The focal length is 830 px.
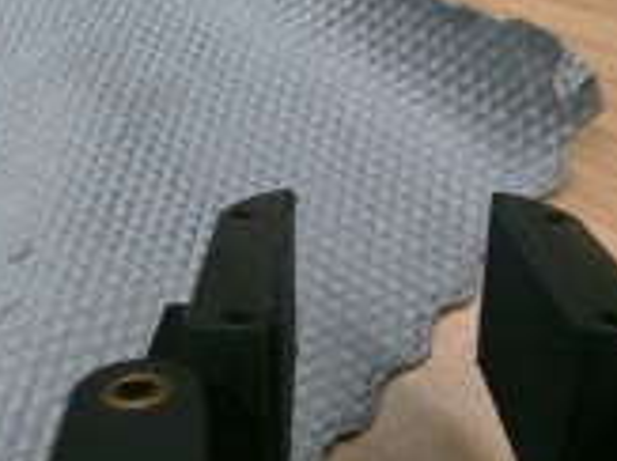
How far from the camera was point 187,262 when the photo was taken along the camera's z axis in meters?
0.14

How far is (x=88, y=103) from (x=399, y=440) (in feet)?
0.29

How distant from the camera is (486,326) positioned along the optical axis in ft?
0.33

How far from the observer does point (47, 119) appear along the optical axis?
0.16 metres

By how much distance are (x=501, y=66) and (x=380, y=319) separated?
0.174 feet

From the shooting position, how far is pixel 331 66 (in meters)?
0.16

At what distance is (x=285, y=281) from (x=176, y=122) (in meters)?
0.08

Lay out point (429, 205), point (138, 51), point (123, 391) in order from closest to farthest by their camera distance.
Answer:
point (123, 391) → point (429, 205) → point (138, 51)

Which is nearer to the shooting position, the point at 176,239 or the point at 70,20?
the point at 176,239

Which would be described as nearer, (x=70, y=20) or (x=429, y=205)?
(x=429, y=205)

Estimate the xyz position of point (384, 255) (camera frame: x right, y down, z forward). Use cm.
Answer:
(1.3, 0.4, 13.8)

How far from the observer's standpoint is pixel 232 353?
0.239ft

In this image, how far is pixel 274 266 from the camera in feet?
0.27

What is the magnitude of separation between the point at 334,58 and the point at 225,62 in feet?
0.07

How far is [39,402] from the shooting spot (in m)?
0.13

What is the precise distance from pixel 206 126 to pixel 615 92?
0.08 meters

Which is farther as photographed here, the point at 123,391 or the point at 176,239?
the point at 176,239

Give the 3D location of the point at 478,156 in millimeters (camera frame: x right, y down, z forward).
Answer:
(30, -13, 146)

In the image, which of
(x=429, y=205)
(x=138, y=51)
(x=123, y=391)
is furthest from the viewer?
(x=138, y=51)

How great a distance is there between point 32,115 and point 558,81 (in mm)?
100

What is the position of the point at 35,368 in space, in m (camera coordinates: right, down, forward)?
(-0.044, 0.022, 0.132)

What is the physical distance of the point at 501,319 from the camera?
0.308 feet

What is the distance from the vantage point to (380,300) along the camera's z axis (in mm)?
134
